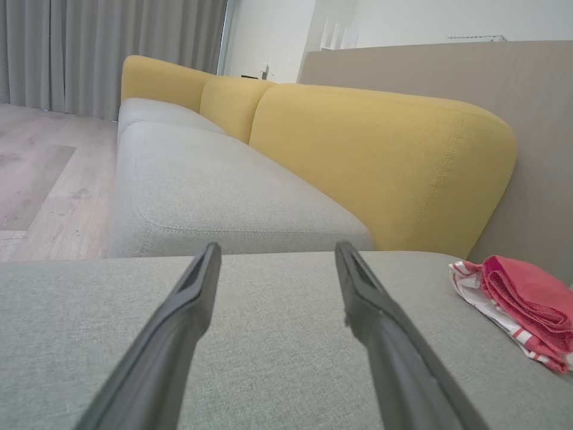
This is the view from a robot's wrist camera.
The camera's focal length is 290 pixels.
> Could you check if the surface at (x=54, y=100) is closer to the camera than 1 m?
No.
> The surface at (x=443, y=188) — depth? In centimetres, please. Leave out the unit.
67.3
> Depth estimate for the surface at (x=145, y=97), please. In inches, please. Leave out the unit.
93.4
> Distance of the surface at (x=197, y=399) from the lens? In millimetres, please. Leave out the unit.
164
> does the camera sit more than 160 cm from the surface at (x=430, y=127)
No.
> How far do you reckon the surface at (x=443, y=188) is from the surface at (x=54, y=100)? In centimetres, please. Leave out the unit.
348.2
